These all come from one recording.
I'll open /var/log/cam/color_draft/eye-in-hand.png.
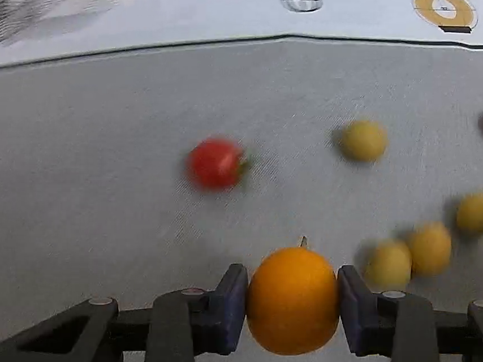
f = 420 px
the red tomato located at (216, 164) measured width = 3.7 cm
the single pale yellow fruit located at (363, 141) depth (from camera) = 25.8 cm
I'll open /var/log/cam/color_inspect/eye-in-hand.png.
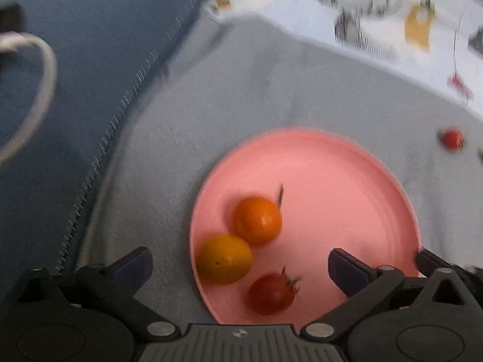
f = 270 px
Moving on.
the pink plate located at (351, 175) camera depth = 24.4 cm
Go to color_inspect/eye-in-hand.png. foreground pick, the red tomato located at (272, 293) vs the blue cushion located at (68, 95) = the blue cushion
